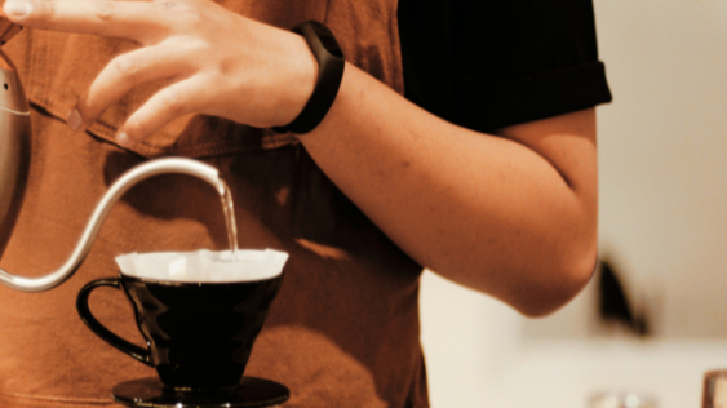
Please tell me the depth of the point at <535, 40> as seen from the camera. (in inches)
Depth: 46.1 in.

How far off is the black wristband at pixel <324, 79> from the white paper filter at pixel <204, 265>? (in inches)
About 6.2 in, straight-line.

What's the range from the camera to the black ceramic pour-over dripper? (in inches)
I'd say 37.3 in.

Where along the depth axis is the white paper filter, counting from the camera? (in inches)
Somewhere near 39.4 in.

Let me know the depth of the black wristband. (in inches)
Roughly 41.5 in.

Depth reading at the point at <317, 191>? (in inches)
46.6 in, roughly.

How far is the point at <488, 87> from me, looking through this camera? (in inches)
46.9 in.

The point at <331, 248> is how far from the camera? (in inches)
I'd estimate 46.8 in.

